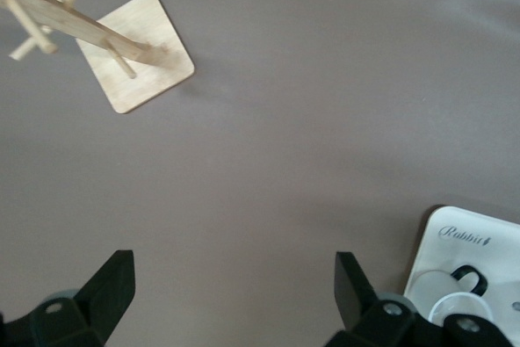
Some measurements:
How far left or right of the fingertips is the wooden peg at (46,46)?
A: left 6.1 inches
B: right 6.1 inches
A
Still short of the wooden peg at (46,46) after the jaws advance 2 inches straight ahead?
A: Yes
B: No
A
Measure how far the wooden peg at (46,46) sits above or below the gripper's centerline in the wrist view.
A: up 5.0 inches
B: down 5.0 inches
A
